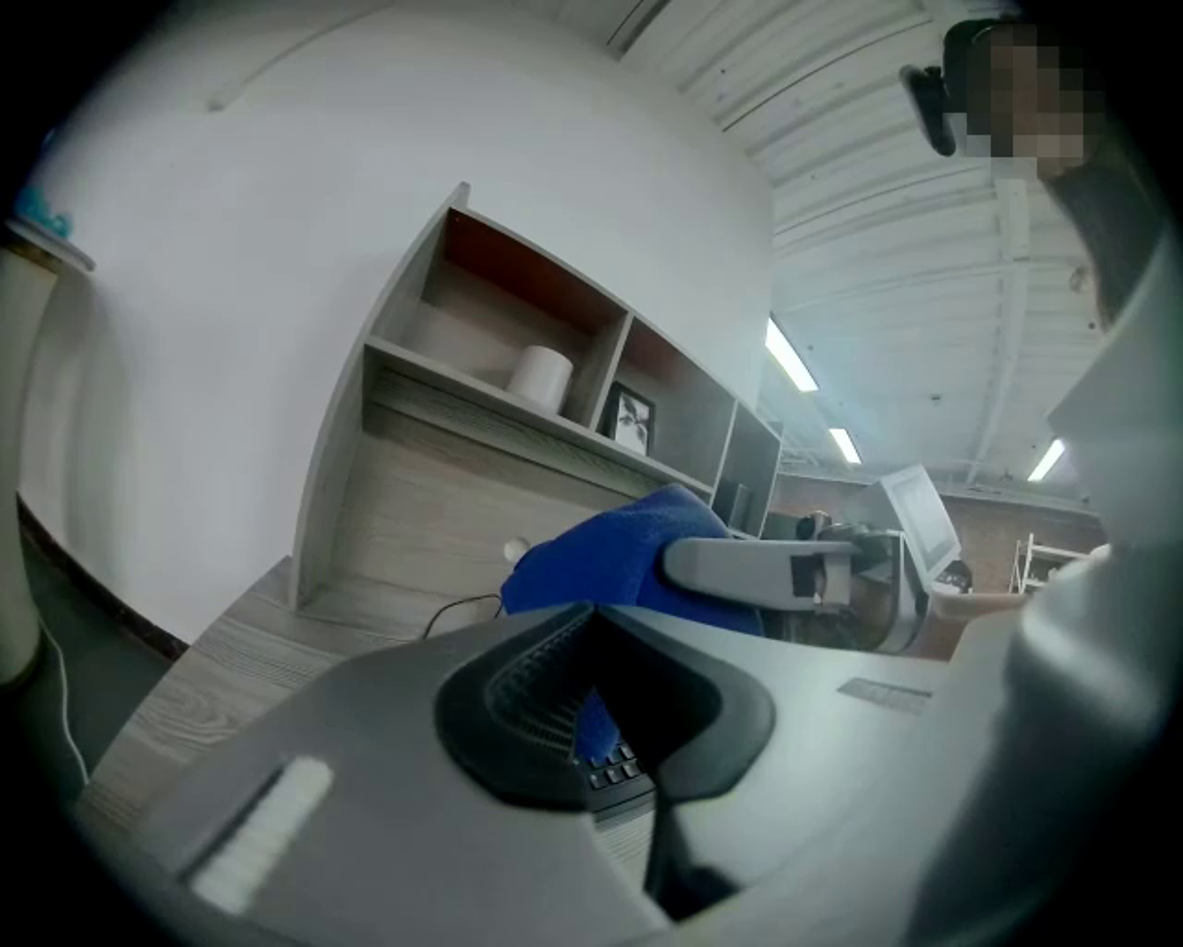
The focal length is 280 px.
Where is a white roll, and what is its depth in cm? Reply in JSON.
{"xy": [540, 380], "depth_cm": 38.4}
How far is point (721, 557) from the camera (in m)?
0.125
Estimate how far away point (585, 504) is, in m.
0.564
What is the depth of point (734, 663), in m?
0.061
